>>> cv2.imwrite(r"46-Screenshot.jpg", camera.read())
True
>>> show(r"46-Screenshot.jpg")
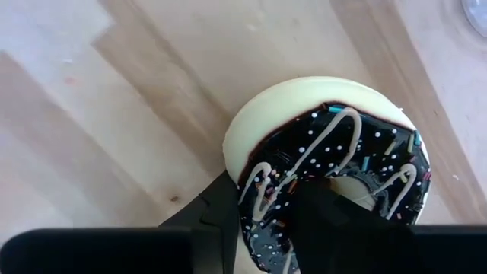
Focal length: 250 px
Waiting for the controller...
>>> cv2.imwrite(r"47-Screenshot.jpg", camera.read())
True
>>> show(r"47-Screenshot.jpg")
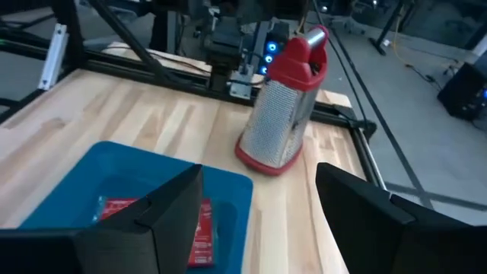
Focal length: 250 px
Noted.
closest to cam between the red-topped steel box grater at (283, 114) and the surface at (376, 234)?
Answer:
The surface at (376, 234).
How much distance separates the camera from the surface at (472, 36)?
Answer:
About 405.5 cm from the camera.
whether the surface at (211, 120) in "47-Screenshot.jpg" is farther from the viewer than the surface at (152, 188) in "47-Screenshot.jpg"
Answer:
yes
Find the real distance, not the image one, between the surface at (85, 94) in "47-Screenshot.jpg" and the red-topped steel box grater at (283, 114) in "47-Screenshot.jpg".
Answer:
~45.1 cm
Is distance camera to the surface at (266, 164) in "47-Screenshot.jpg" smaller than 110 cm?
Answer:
yes
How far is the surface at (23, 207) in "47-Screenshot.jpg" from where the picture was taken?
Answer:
The camera is 35.0 cm from the surface at (23, 207) in "47-Screenshot.jpg".
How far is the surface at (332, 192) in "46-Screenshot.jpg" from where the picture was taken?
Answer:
Somewhere near 7.6 cm.
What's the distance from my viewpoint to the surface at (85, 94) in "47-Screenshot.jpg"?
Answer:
Approximately 55.5 cm.
